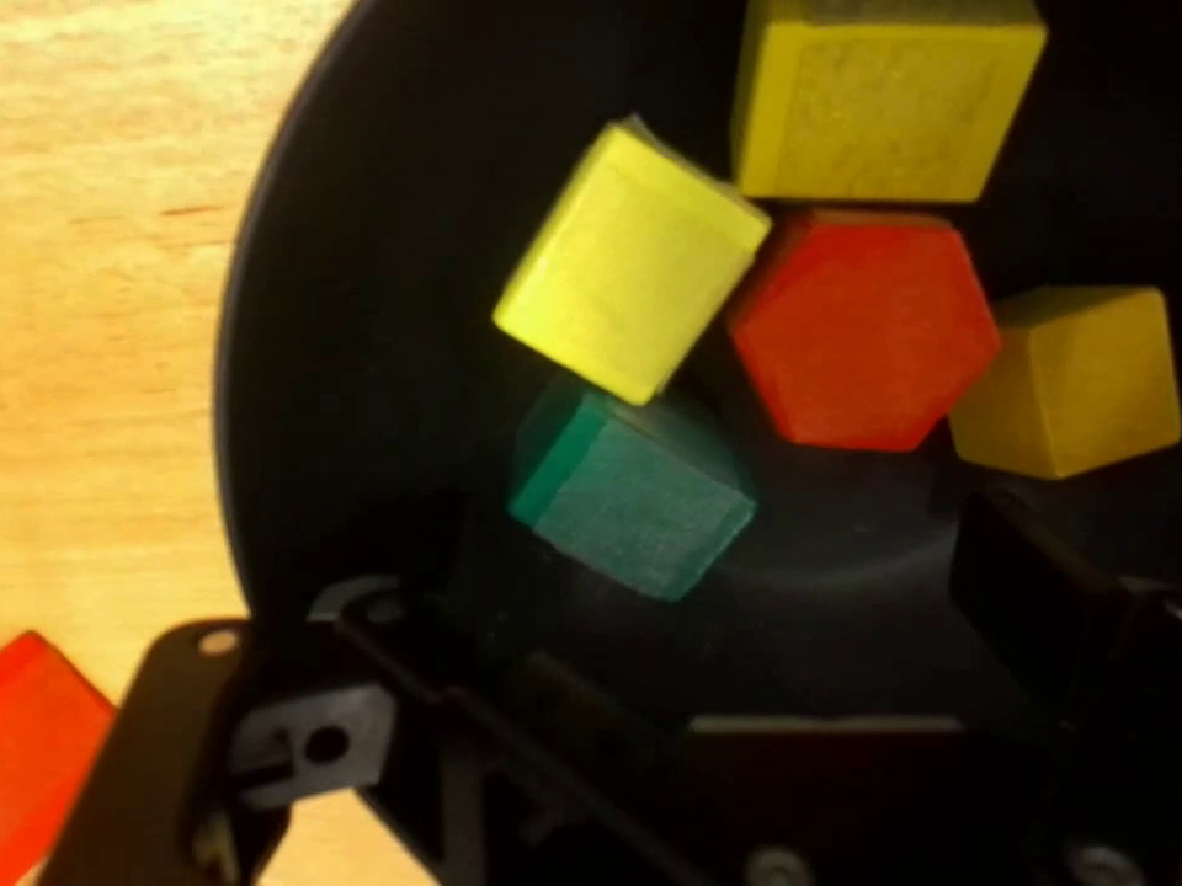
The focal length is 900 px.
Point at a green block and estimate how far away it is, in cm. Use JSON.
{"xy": [631, 484], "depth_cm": 14.3}
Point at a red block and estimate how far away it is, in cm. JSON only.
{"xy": [866, 336], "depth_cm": 13.8}
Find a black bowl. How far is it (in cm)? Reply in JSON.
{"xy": [1166, 161], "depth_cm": 13.9}
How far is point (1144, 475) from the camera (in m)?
0.158
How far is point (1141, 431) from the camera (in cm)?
14.1
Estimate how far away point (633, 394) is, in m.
0.141
